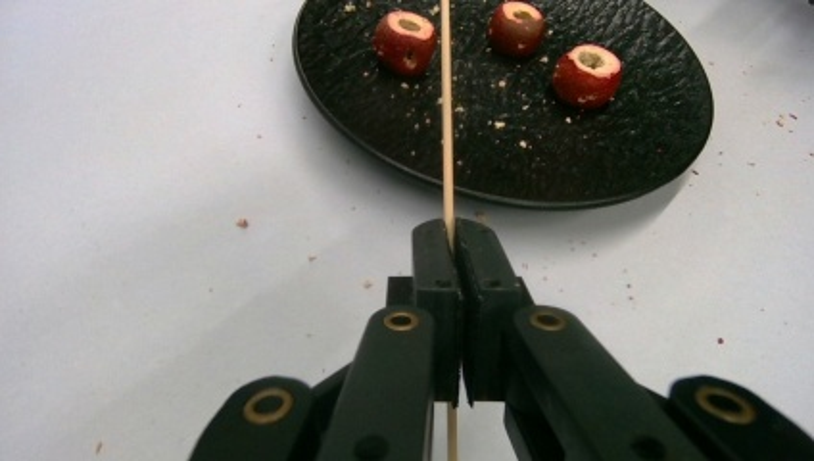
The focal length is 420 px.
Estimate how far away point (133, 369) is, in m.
0.13
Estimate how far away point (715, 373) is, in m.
0.15
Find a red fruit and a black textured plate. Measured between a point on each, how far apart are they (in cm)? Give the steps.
Red fruit: at (586, 81), depth ≈ 19.3 cm
Black textured plate: at (546, 156), depth ≈ 18.3 cm
Difference in the image plane ≈ 4.3 cm
Depth difference = 19.3 - 18.3 = 1.0 cm
Distance = √(difference in the image plane² + depth difference²) = √(4.3² + 1.0²) = 4.4 cm
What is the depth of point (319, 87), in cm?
18.0
